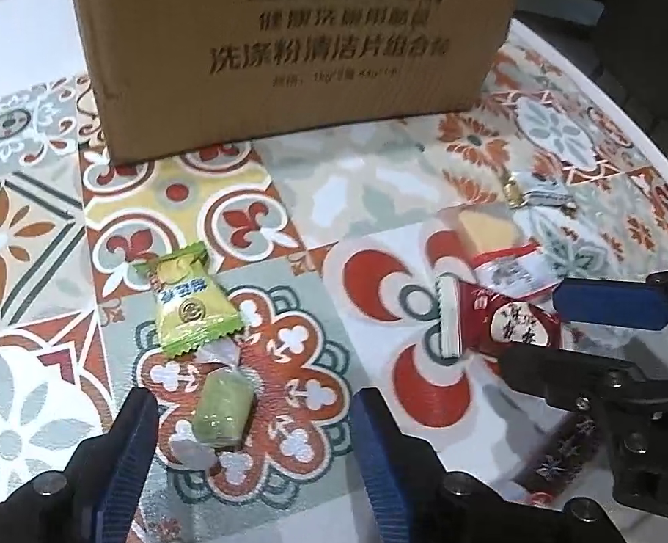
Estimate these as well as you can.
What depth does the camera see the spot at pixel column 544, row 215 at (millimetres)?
around 244 millimetres
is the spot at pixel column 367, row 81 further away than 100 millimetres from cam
yes
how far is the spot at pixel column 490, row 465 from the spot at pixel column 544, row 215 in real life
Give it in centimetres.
around 15.0 centimetres
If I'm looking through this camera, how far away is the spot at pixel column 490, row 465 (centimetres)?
around 15.6 centimetres
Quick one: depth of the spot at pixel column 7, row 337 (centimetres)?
around 14.5 centimetres
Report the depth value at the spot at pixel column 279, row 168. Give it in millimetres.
around 223 millimetres
